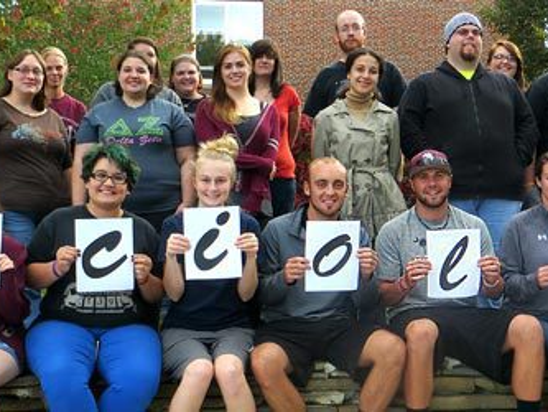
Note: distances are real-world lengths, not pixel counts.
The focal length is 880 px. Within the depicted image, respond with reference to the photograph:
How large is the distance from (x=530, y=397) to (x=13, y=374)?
2401 millimetres

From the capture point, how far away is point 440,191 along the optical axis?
4.45m

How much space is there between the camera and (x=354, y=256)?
13.9ft

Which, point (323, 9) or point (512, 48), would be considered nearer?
point (512, 48)

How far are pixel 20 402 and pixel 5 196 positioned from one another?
46.5 inches

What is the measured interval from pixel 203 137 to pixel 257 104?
1.41ft

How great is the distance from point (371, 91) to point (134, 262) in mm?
1877

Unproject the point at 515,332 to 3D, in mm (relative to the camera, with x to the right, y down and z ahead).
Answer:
(1132, 589, 4147)

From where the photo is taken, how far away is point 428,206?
4.47 m

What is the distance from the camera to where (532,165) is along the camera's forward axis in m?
5.40

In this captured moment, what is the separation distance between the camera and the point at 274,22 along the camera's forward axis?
24501 millimetres

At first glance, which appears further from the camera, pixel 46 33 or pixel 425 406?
pixel 46 33

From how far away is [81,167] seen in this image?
460 cm

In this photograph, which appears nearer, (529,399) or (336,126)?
(529,399)

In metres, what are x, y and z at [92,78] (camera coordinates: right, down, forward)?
(-3.21, -2.26, 15.66)

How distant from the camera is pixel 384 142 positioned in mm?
5186

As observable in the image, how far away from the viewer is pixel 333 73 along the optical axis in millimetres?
6004

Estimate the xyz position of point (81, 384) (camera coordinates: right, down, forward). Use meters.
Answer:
(-0.84, 0.78, 3.84)

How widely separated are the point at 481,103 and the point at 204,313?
210 cm

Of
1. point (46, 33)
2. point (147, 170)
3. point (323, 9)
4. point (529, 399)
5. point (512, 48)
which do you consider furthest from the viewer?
point (323, 9)

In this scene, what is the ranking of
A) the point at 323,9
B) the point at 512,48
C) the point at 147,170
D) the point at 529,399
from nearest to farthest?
the point at 529,399, the point at 147,170, the point at 512,48, the point at 323,9

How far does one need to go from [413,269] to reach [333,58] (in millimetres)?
21054

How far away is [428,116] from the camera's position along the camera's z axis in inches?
208
